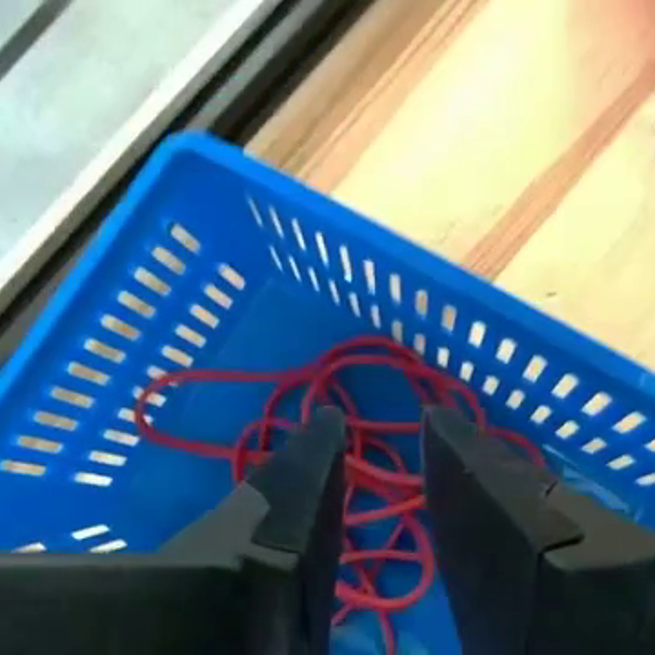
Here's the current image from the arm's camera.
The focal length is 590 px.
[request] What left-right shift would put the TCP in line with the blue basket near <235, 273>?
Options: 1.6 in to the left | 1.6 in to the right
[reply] 1.6 in to the left
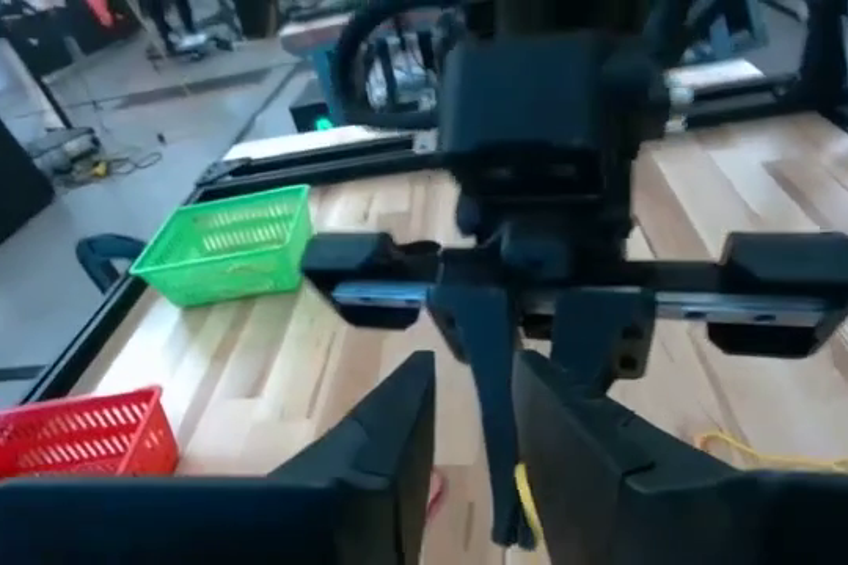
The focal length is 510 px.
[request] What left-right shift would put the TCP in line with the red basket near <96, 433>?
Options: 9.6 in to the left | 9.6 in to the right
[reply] 9.6 in to the left
